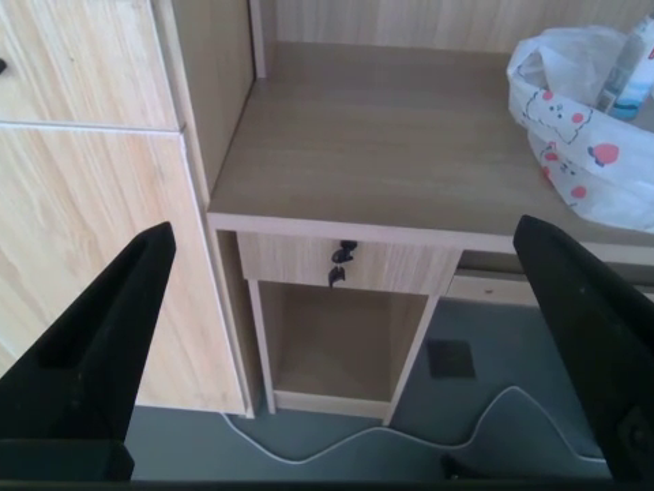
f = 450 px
distance camera to the point at 210,281 - 583 mm.
range to the point at 555,77 - 589 mm.
the point at 394,92 range from camera - 672 mm.
depth of the point at 530,70 - 559 mm.
